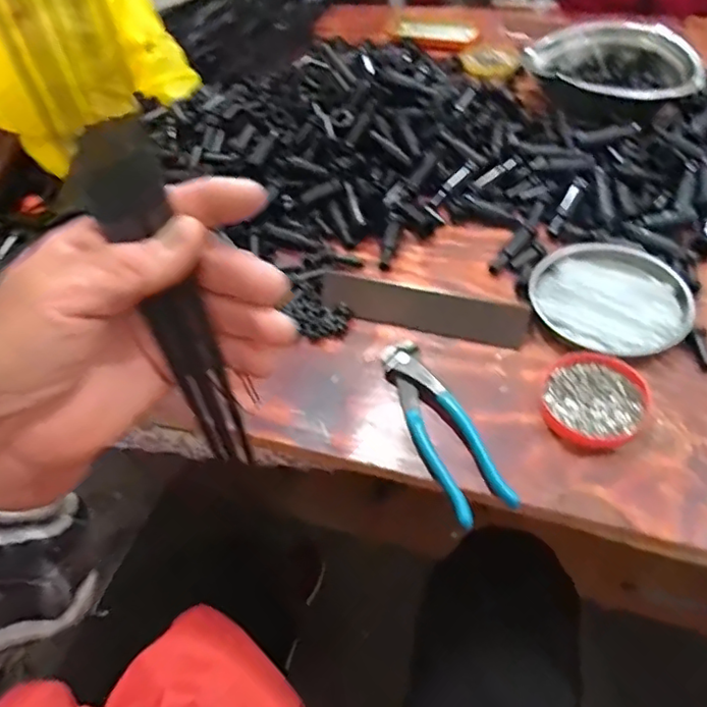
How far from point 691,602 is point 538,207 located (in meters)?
0.905

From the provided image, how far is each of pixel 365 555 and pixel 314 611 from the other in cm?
13.7

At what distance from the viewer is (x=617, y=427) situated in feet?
1.487

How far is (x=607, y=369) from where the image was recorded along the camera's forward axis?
0.485 metres

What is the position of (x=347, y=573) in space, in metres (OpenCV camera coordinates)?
(-0.009, 0.414, 1.161)

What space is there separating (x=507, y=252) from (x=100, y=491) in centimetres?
93.6

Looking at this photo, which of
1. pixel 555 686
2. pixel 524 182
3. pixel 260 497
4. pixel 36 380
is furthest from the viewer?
pixel 260 497

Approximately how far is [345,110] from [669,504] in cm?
53.1

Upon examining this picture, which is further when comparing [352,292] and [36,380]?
[352,292]

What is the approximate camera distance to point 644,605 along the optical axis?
3.794ft

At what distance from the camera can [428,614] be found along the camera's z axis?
1.951 ft

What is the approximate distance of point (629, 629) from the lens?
3.592 feet

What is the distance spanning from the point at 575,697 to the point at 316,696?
0.713m

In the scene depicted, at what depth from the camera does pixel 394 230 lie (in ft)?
2.067

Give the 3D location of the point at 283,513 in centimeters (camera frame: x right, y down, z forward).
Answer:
(-14.1, 32.5, 124.9)

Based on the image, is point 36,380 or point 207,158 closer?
point 36,380

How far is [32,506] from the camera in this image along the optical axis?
9.96 inches

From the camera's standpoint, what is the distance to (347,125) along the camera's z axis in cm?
70.2

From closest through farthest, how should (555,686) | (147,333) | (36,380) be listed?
(36,380)
(147,333)
(555,686)

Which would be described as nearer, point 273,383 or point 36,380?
point 36,380

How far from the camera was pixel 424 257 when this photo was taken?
0.612 metres

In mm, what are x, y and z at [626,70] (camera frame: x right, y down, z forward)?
(376, -390, 801)

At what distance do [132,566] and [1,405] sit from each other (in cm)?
116.2
